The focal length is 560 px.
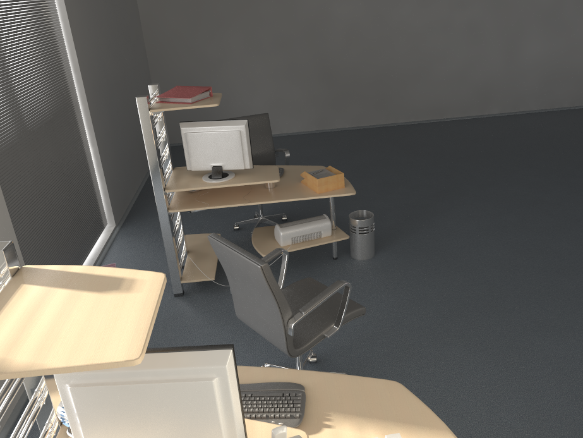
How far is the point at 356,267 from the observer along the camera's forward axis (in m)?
4.60

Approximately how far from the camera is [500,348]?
11.5 feet

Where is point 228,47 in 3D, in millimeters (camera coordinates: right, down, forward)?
(-905, -2463, 8068)

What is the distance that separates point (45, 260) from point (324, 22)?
5466 millimetres

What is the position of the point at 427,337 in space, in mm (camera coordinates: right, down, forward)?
(891, 779, 3657)

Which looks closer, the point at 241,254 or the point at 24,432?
the point at 24,432

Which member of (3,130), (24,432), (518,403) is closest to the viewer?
(24,432)

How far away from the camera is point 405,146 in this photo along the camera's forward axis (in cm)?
759

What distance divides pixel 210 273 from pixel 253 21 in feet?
15.7

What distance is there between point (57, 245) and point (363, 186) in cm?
333

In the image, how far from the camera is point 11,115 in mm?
3819

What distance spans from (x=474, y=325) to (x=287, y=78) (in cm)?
548

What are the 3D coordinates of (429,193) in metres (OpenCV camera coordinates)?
(1.47, -0.27, 5.96)

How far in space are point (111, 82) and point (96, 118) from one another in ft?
2.66

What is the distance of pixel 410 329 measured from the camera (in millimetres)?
3756

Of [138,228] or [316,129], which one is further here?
[316,129]

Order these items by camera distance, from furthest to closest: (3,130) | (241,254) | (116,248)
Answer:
(116,248)
(3,130)
(241,254)

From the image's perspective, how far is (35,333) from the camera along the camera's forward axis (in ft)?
4.57

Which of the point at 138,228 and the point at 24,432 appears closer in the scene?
the point at 24,432

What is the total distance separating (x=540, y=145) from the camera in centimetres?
717

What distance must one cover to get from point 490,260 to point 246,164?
2122 mm

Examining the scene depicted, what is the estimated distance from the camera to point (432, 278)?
171 inches

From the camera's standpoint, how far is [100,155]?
5.46 metres
